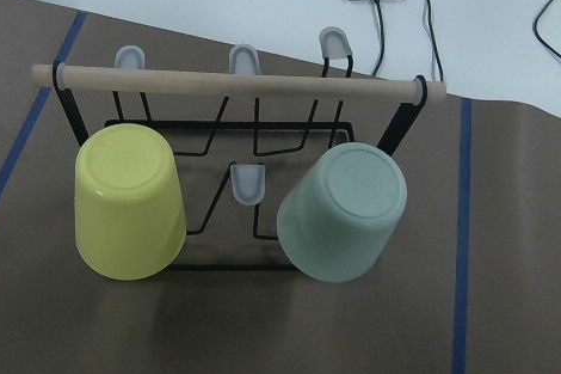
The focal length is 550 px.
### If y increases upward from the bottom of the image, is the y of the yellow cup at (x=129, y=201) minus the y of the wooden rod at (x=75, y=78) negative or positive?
negative

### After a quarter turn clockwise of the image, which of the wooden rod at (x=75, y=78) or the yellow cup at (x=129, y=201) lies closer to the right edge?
the wooden rod

